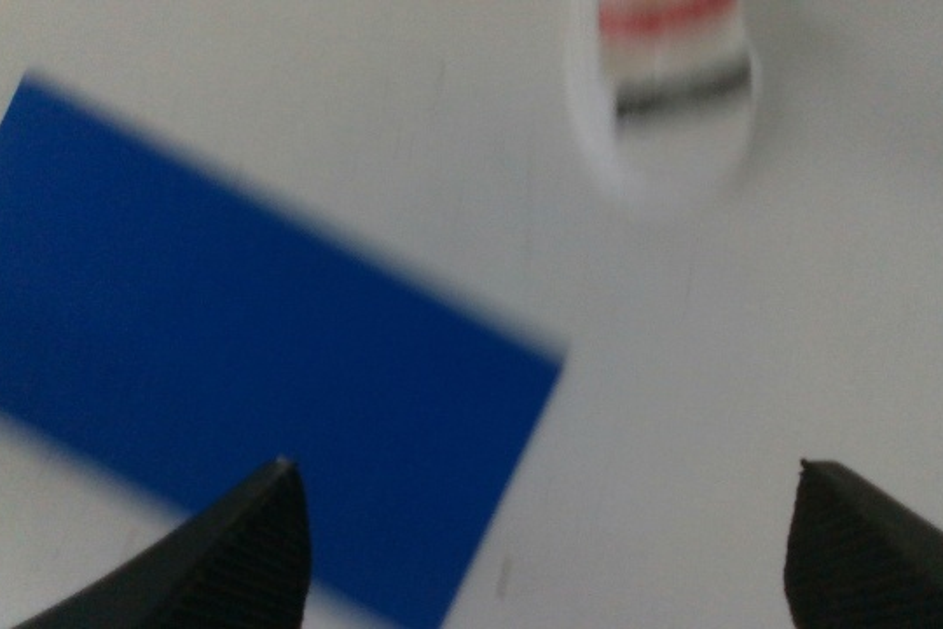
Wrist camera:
Input: In your own frame, how far and which ways do you need to move to touch the shoe at (666, 72)?
Output: right by 38 millimeters, up by 60 millimeters and forward by 129 millimeters
